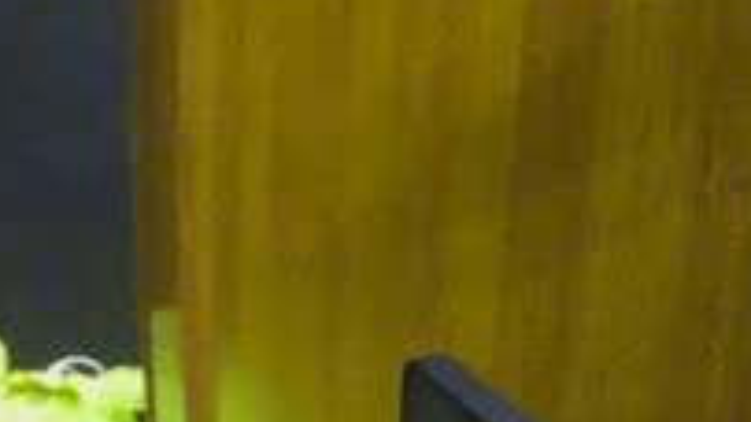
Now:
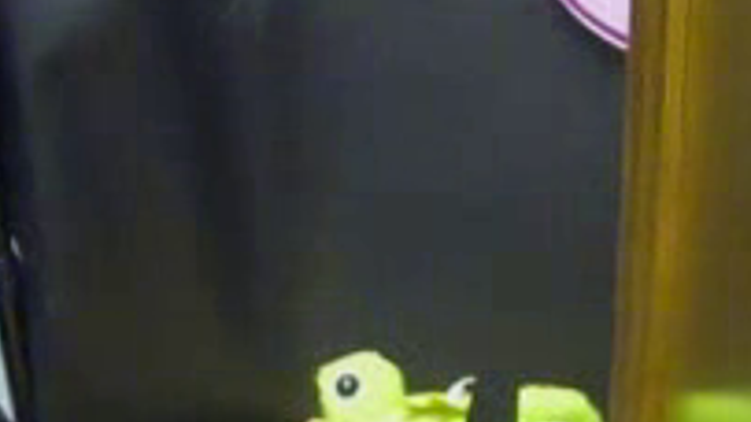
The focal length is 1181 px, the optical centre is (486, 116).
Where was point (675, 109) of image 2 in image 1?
[201, 80]
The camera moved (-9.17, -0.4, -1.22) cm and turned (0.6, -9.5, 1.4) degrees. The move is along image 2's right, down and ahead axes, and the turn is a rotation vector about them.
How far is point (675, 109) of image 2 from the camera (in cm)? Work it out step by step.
In image 1: (201, 80)
Lens distortion: too large to triangulate
Depth ≈ 35.2 cm
